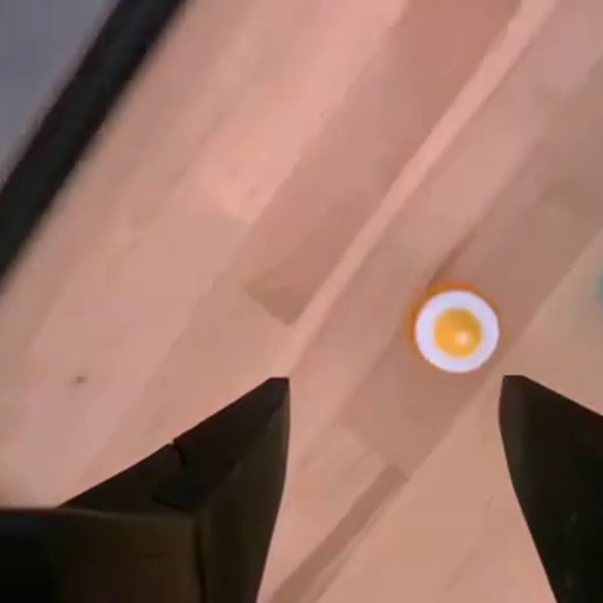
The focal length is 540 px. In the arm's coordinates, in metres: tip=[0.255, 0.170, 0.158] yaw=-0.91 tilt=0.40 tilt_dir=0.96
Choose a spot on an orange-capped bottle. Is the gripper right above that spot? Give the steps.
Orange-capped bottle: pixel (456, 329)
Where the gripper would land: (415, 356)
Gap right in the picture ≈ 0.020 m
Gap up in the picture ≈ 0.014 m
Picture right, in the arm's axes = (cos(yaw), sin(yaw)) = (cos(-0.91), sin(-0.91)) = (0.614, -0.790)
Picture up, in the arm's axes = (-sin(yaw), cos(yaw)) = (0.790, 0.614)
Move = gap right × picture right + gap up × picture up = 0.020 × (0.614, -0.790) + 0.014 × (0.790, 0.614) = (0.023, -0.007) m
Goal = tip + move = (0.255, 0.170) + (0.023, -0.007) = (0.278, 0.163) m
Length of the move = √(0.023² + (-0.007)²) = 0.024 m
Lined up (within 0.02 m)? 0.024 ≥ 0.02, so no
